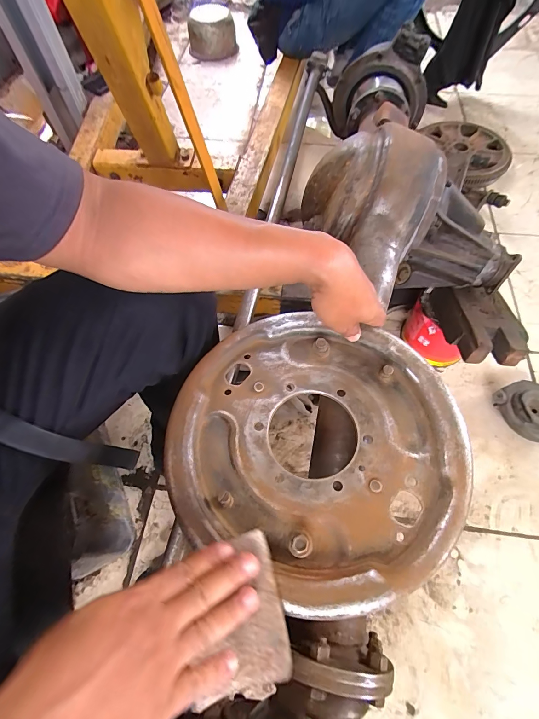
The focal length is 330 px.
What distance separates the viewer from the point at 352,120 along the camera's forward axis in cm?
69.7

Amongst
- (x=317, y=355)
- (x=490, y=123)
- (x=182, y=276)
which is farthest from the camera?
(x=490, y=123)

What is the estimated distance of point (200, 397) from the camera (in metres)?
0.366

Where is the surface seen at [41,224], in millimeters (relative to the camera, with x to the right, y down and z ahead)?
(-165, -97, 237)

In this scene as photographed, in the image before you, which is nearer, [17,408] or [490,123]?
[17,408]

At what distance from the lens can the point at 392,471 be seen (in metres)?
0.322

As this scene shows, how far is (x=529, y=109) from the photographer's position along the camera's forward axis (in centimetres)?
119.1

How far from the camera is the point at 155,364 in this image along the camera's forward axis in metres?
0.347

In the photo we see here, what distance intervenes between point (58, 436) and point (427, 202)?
1.773ft

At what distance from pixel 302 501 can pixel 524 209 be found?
1140mm

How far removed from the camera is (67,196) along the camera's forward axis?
0.803 feet

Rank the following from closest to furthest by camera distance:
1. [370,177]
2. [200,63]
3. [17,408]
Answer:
[17,408], [370,177], [200,63]

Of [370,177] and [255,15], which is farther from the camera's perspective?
[255,15]

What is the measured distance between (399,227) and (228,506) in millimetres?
425

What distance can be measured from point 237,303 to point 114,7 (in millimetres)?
520

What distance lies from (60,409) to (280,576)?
0.257 m

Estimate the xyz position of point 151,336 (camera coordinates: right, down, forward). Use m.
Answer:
(-0.117, -0.023, 0.325)

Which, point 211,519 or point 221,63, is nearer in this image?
point 211,519

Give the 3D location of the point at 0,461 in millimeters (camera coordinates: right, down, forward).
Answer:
(-246, 93, 300)

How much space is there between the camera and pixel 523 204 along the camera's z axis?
0.985 meters

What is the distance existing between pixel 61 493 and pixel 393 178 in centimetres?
60.8

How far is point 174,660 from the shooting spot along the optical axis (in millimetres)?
215

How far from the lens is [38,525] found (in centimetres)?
39.7
